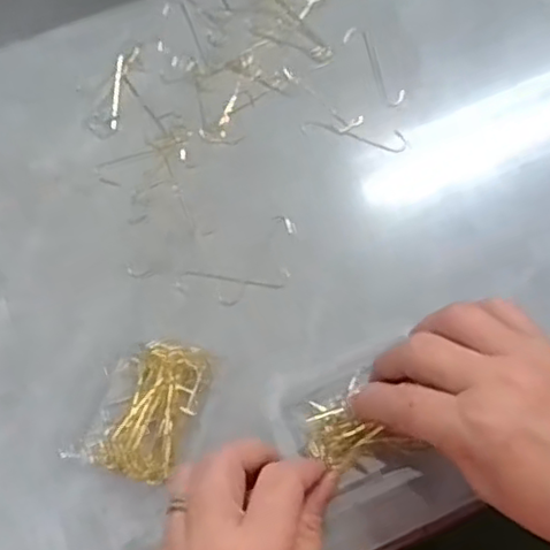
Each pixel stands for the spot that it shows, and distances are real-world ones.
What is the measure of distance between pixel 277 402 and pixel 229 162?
152mm

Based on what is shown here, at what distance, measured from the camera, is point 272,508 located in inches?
11.91

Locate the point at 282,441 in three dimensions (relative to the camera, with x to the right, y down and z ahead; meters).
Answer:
(0.004, 0.082, 0.368)

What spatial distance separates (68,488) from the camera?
1.236 ft

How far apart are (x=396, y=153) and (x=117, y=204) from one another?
168 mm

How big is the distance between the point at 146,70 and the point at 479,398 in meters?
0.301

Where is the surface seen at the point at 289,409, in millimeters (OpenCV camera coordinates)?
(7, 69, 379)

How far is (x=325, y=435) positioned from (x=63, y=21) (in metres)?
0.330

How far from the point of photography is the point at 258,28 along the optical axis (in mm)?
489

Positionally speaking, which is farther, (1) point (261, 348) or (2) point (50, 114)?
(2) point (50, 114)

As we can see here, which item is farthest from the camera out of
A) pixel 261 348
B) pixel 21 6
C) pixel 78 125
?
pixel 21 6

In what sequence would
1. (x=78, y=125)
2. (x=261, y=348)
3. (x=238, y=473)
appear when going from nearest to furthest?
(x=238, y=473) < (x=261, y=348) < (x=78, y=125)

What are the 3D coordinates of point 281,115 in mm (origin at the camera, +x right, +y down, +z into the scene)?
(4, -98, 459)

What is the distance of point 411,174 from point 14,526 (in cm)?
29.0

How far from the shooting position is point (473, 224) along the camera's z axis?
1.403ft

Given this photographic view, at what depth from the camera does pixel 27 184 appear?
17.73 inches

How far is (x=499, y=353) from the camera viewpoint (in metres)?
0.316

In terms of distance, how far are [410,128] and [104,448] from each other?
0.256 meters

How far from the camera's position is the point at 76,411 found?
15.37 inches

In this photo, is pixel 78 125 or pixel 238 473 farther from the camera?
pixel 78 125

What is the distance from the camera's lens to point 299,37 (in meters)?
0.485

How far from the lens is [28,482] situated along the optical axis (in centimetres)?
38.0

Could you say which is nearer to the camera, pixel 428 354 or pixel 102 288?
pixel 428 354
